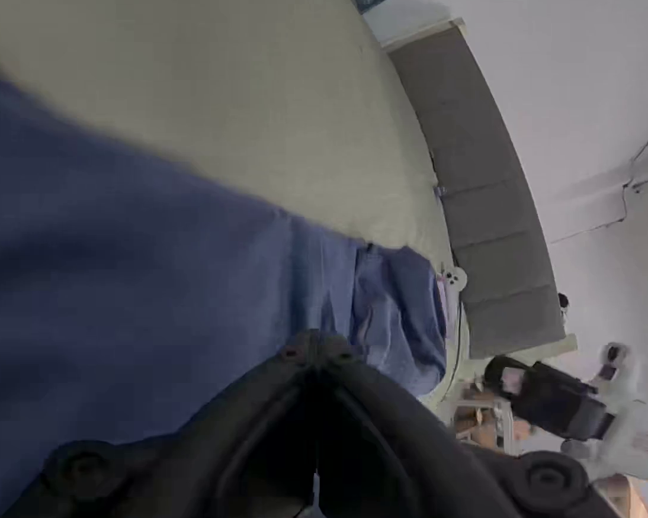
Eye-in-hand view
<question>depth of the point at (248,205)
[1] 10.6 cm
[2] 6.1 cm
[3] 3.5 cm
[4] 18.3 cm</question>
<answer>[4]</answer>
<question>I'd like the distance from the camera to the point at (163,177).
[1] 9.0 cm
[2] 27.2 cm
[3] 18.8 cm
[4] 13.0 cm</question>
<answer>[4]</answer>
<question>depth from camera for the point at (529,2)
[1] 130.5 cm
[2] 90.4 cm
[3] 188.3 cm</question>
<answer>[2]</answer>
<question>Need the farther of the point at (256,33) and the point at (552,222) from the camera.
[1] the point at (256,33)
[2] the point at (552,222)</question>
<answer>[2]</answer>
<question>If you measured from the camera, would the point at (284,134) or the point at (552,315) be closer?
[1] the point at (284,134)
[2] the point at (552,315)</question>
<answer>[1]</answer>
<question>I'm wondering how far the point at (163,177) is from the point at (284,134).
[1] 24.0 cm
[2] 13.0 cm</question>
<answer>[2]</answer>
